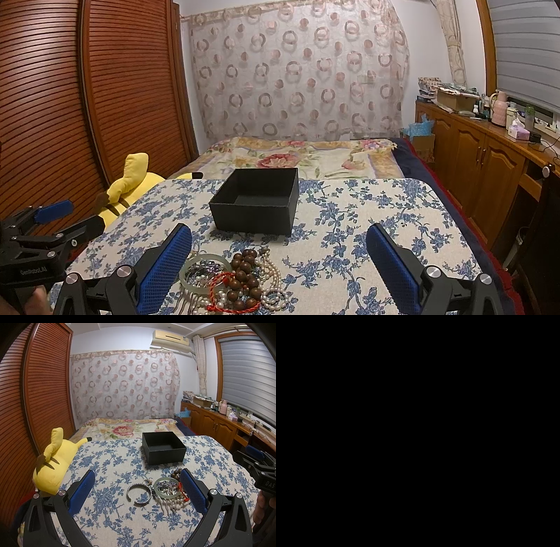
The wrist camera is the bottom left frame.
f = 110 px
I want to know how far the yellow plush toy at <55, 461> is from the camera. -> ~1.5 ft
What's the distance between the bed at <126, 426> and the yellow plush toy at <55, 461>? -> ~3.3 ft
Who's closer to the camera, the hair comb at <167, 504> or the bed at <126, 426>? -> the hair comb
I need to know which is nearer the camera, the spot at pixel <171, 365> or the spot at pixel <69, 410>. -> the spot at pixel <69, 410>
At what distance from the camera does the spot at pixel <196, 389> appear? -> ~6.7 ft
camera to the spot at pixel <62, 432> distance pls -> ~1.8 ft
